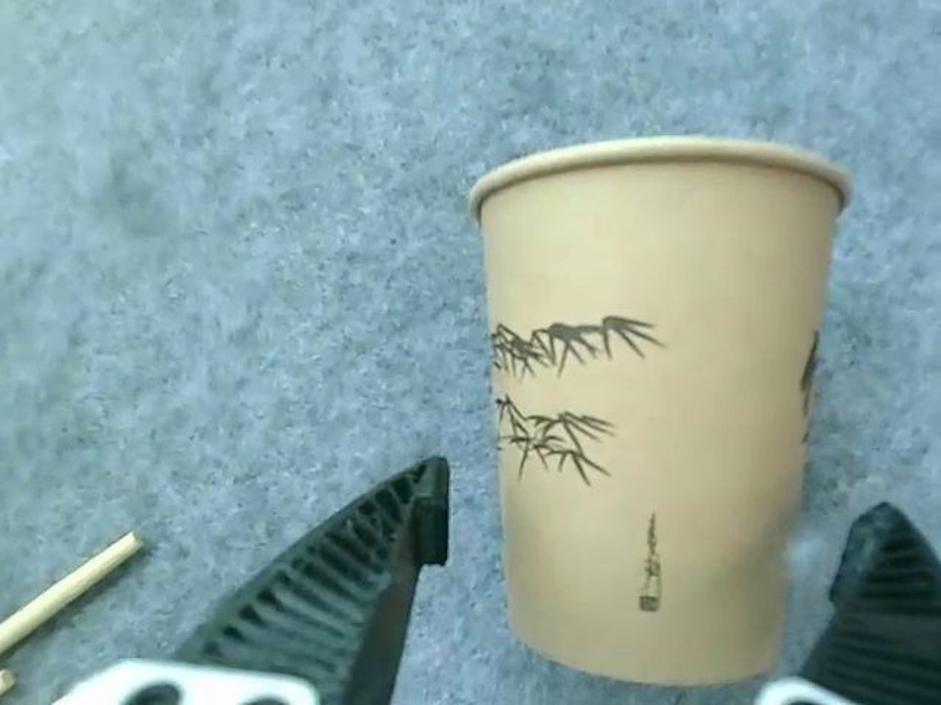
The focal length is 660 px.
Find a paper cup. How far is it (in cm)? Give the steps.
Pixel: (657, 265)
Opposite edges: (586, 670), (668, 139)
Apparent size = sqrt((668 - 586)**2 + (670 - 139)**2) = 537 px
Actual size ~ 8.9 cm
Distance from the camera = focal length * actual size / apparent size = 660 * 8.9 / 537 = 10.9 cm
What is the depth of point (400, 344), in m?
0.172
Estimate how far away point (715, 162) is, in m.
0.101
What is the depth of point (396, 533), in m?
0.101
